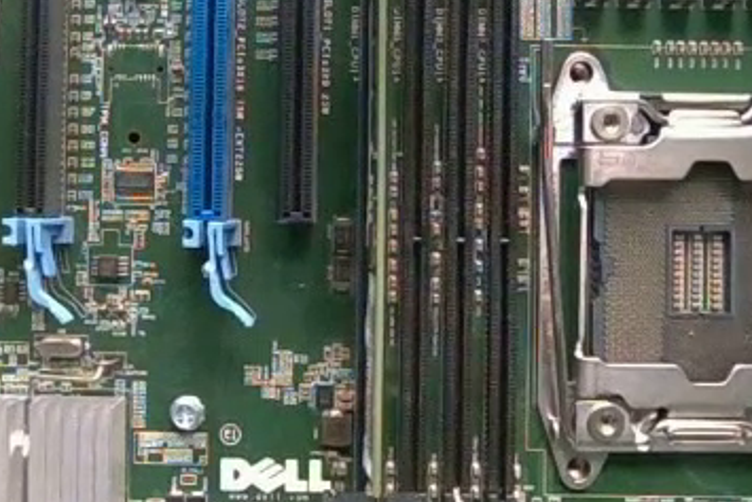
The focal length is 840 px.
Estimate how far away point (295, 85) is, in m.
0.198
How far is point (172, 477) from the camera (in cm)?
20.0
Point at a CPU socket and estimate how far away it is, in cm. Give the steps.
Location: (702, 267)
Edges: (701, 451), (704, 95)
Span in the image = √((704 − 701)² + (451 − 95)²) = 356 px
True span ≈ 8.4 cm
Distance = focal length × true span ÷ span in the image = 840 × 8.4 ÷ 356 = 19.8 cm
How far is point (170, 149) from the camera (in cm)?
20.2
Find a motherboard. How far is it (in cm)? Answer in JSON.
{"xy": [301, 96], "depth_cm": 19.8}
